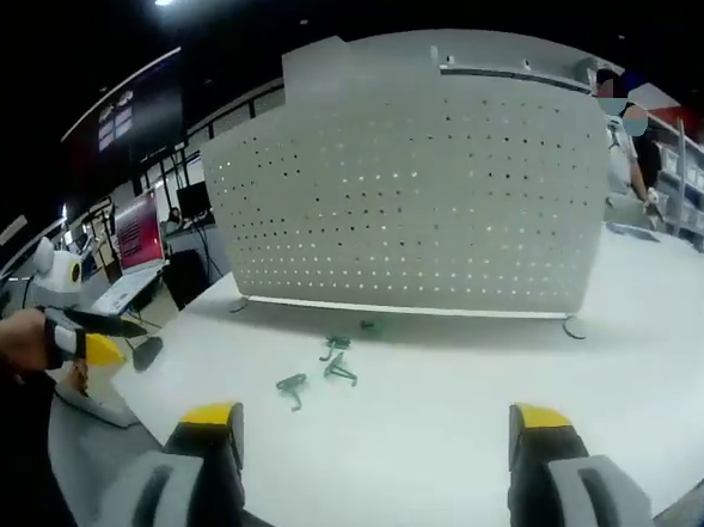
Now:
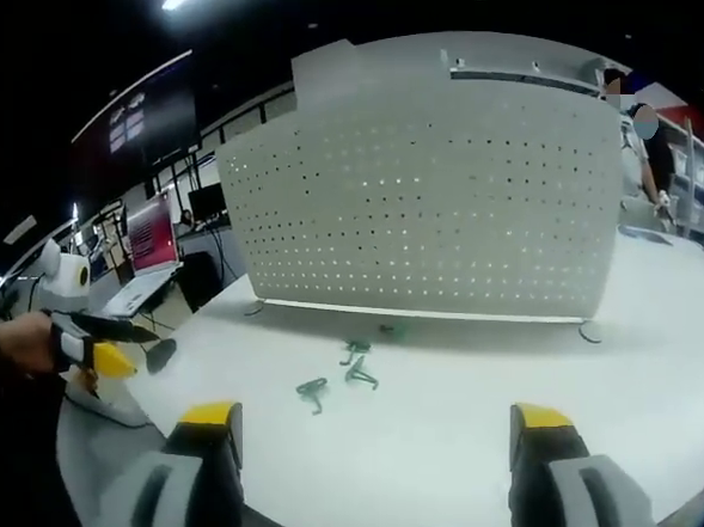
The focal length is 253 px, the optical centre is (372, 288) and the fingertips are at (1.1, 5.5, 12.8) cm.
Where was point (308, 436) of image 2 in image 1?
[292, 433]
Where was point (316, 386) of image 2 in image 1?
[296, 381]
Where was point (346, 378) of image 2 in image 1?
[325, 373]
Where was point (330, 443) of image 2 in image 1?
[310, 439]
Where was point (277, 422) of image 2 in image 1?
[259, 418]
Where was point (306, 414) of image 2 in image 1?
[286, 410]
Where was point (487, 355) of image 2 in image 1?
[468, 351]
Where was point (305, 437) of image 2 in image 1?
[289, 434]
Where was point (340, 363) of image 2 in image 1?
[319, 359]
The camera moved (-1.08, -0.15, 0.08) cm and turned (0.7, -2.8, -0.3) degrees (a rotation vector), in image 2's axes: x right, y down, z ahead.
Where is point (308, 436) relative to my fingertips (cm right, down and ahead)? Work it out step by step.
Match in image 1: (292, 433)
Lens distortion: too large to triangulate
Estimated depth ≈ 25.6 cm
Right of the camera ≈ -7.5 cm
Down from the camera ≈ 17.6 cm
Offset = (right, down, depth) − fingertips = (-7.5, 17.6, 25.6) − (1.1, 5.5, 12.8) = (-8.6, 12.1, 12.8) cm
Is that point where the fingertips would close? no
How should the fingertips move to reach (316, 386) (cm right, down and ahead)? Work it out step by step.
Match in image 1: (296, 381)
Lens distortion: small
With the camera's turn undone = (296, 381) rotated by (-0.7, 2.8, 0.3) degrees = (308, 383)
Parallax in x = 308 − 316 = -8 px, too small to triangulate
Estimated depth ≈ 32.5 cm
Right of the camera ≈ -7.6 cm
Down from the camera ≈ 13.5 cm
Offset = (right, down, depth) − fingertips = (-7.6, 13.5, 32.5) − (1.1, 5.5, 12.8) = (-8.7, 8.0, 19.7) cm
Is that point where the fingertips would close? no
